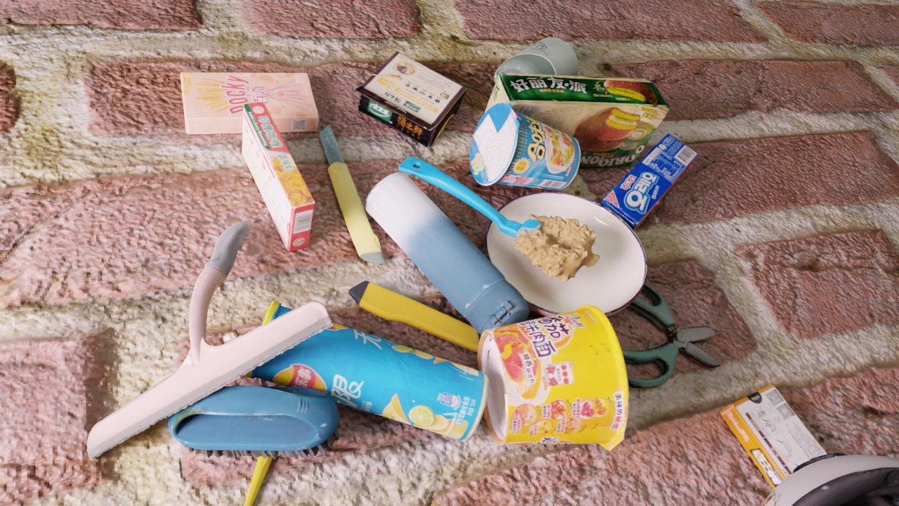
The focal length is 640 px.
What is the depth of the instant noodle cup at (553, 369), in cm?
61.7
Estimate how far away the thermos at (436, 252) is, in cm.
70.9
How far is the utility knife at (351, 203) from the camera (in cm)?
76.3
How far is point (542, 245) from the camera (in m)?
0.711
